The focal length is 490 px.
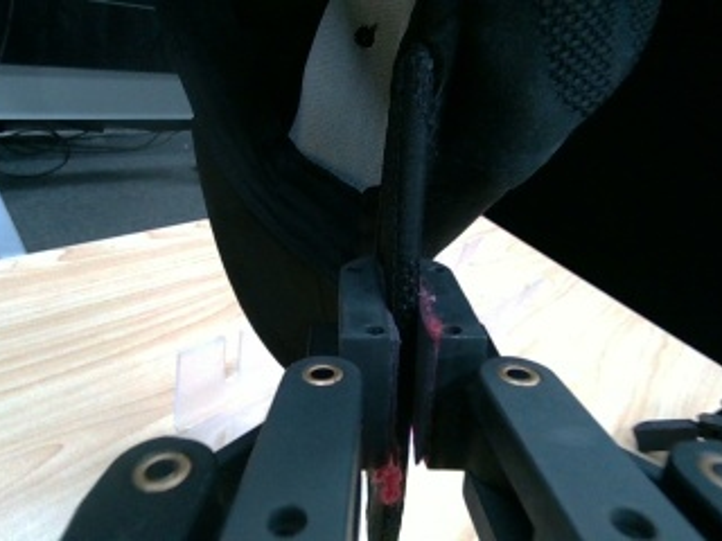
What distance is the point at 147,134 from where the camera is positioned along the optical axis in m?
2.051

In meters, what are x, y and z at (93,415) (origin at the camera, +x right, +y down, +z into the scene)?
(-0.154, 0.084, 0.275)

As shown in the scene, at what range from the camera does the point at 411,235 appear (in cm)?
8.8

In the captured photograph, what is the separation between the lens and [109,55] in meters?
1.429

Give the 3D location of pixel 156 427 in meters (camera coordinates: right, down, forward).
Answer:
(-0.119, 0.092, 0.281)

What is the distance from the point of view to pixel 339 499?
5.0cm

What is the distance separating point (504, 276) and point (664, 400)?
18.4 centimetres

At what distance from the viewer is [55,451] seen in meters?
0.253

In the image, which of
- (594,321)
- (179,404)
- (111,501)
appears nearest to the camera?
(111,501)

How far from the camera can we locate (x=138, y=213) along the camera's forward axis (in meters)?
1.578

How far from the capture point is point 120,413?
0.282 meters

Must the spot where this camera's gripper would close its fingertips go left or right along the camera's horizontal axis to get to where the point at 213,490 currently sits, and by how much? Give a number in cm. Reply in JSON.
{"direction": "left", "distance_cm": 2.2}

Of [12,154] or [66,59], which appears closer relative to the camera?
[66,59]

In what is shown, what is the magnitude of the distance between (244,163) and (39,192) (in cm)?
170.8

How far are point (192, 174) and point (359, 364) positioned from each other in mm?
1962

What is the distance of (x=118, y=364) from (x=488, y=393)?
0.981 feet

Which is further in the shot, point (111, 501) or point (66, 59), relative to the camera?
point (66, 59)

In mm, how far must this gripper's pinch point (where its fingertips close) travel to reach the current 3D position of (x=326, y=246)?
33

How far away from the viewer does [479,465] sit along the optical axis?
0.078 metres

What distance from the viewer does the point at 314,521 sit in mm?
48

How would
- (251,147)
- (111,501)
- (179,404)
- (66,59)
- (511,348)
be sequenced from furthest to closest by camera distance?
1. (66,59)
2. (511,348)
3. (179,404)
4. (251,147)
5. (111,501)

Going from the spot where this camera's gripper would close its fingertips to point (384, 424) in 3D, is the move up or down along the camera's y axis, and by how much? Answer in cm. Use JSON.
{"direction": "down", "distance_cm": 1.8}

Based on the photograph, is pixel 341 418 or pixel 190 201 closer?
pixel 341 418

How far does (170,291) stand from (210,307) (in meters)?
0.035

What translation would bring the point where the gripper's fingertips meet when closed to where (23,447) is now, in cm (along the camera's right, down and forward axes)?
(-18.4, 8.6, 13.7)

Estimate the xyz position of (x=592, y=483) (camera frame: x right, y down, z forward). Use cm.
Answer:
(2.5, 2.3, 5.3)

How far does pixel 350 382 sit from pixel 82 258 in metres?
0.380
